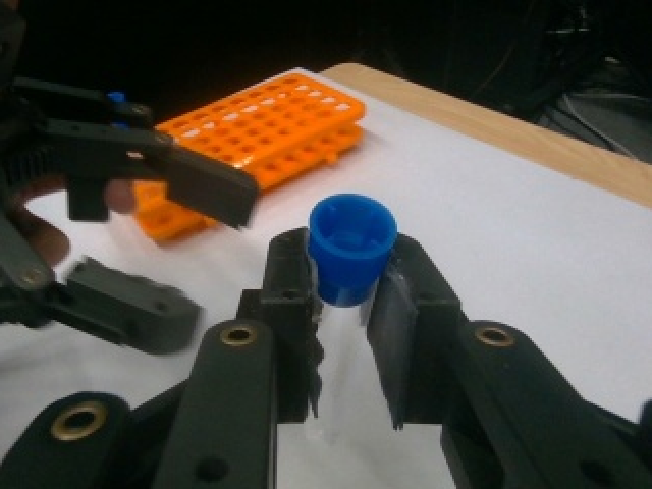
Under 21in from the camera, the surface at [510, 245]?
yes

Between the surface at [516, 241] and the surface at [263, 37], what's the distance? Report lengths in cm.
approx. 108.5cm

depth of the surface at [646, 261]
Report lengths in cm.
approx. 33.0cm

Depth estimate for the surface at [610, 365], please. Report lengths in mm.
approx. 272mm

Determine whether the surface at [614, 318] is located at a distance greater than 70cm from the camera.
no

